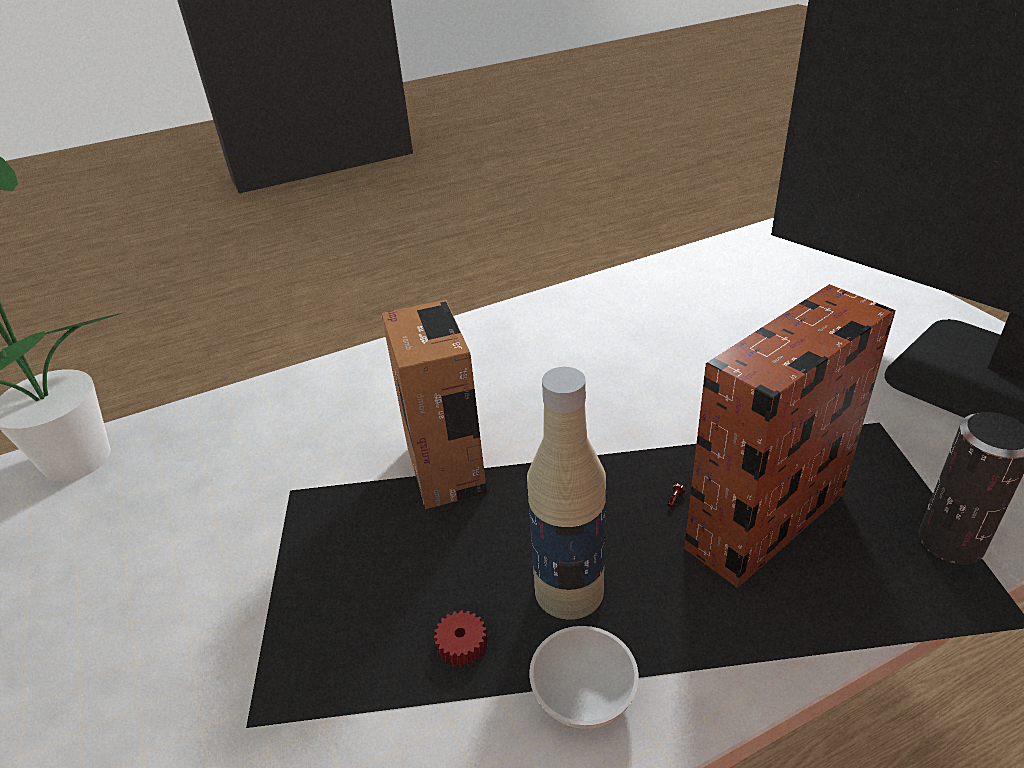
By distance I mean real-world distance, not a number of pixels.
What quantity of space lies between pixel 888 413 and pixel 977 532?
0.213 meters

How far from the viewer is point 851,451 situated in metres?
0.685

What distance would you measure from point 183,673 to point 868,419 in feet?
2.319

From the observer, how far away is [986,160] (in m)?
0.747

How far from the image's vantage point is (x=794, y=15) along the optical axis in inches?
221.72

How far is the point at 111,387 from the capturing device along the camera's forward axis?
2.406m

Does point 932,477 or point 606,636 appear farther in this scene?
point 932,477

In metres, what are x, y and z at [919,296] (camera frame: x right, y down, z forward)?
(0.535, -0.115, 0.995)

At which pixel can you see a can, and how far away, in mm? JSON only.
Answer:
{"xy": [974, 488], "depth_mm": 602}

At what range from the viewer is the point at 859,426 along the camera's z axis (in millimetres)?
669

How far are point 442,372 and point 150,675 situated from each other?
13.57 inches

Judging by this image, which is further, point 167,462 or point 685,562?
point 167,462

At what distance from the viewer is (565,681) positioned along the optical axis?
0.588m

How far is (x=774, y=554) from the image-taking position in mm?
674

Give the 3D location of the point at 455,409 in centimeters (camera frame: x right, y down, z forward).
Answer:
(-5.1, 2.3, 68.5)

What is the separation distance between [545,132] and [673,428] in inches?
136.14

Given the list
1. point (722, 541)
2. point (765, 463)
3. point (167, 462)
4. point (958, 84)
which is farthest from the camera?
point (167, 462)

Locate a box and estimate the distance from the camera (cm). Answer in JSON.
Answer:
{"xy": [781, 428], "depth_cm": 55.6}

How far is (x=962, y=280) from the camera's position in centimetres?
81.8
